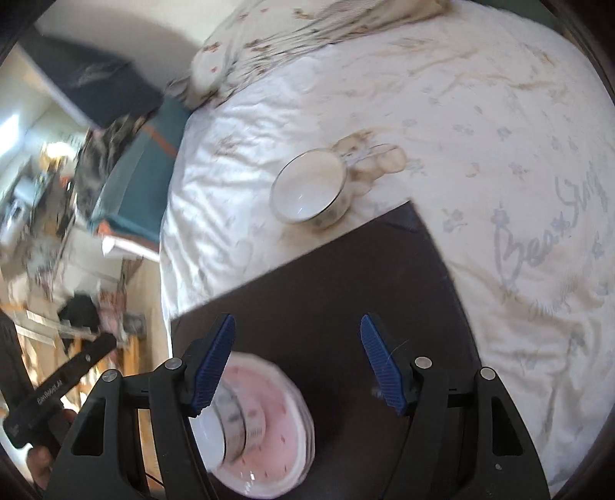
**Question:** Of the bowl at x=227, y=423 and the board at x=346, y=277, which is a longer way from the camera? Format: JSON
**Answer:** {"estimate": "board"}

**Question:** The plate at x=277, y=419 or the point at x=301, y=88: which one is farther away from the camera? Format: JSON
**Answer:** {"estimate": "point at x=301, y=88"}

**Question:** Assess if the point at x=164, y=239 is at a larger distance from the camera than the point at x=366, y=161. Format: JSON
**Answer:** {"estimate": true}

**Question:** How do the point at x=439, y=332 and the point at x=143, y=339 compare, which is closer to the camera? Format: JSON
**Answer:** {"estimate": "point at x=439, y=332"}

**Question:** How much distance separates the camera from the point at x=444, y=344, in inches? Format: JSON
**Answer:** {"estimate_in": 7.5}

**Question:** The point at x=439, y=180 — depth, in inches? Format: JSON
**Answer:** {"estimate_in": 9.5}

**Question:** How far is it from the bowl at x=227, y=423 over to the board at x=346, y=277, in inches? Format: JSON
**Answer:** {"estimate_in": 8.2}

